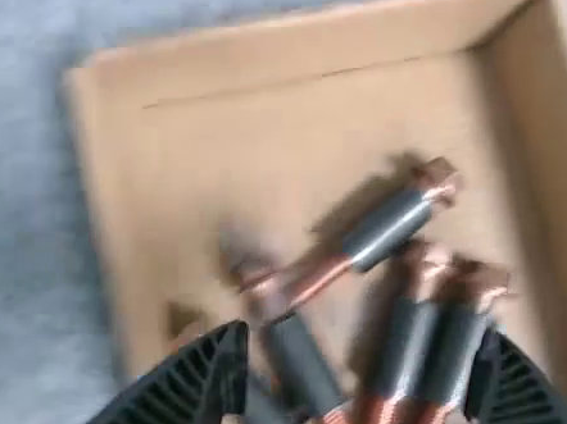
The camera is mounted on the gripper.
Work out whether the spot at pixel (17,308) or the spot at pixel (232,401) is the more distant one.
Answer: The spot at pixel (17,308)
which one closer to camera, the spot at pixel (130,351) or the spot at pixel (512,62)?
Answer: The spot at pixel (130,351)
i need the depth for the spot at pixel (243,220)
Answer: 213 mm
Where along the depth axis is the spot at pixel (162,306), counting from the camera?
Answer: 208 mm
